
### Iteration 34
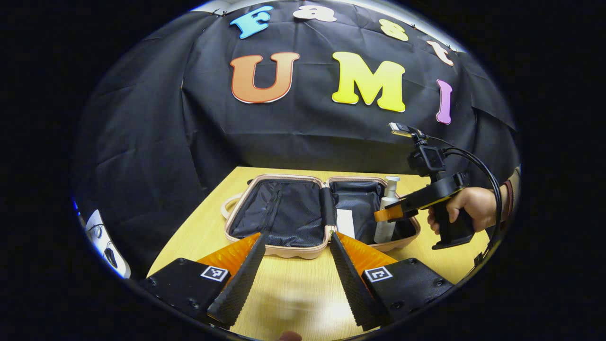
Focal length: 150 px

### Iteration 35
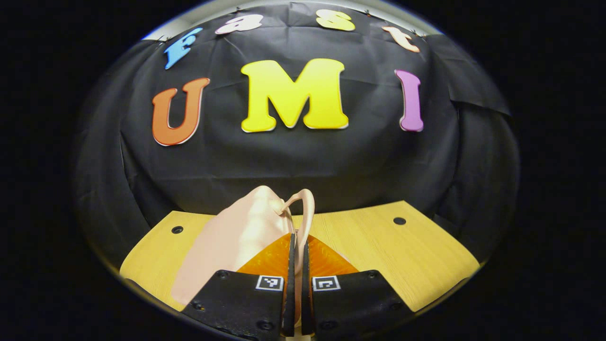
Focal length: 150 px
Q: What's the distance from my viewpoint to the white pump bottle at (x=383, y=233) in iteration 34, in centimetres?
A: I'd estimate 26.8 cm.
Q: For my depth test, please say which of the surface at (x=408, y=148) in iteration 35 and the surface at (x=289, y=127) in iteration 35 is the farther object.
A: The surface at (x=408, y=148) in iteration 35 is the more distant one.
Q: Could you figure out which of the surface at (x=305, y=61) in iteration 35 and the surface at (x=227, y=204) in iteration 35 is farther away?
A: The farther one is the surface at (x=227, y=204) in iteration 35.
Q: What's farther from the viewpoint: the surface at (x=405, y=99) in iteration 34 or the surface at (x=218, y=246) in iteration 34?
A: The surface at (x=405, y=99) in iteration 34 is farther.
